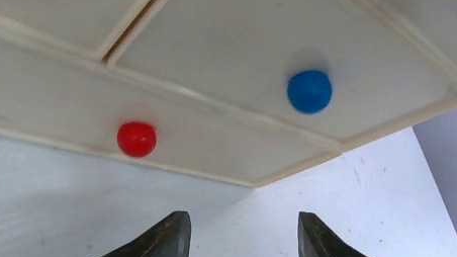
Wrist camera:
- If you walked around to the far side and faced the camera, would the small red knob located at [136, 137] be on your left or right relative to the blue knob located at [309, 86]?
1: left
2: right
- 2
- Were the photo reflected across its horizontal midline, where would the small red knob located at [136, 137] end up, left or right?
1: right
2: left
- 2
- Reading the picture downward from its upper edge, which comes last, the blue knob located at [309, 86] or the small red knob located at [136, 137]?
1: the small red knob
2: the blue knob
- 1
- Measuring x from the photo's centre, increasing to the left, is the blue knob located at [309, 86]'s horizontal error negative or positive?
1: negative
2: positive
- 1
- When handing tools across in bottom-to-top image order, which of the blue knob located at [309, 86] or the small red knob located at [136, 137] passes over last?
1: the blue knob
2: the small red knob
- 1
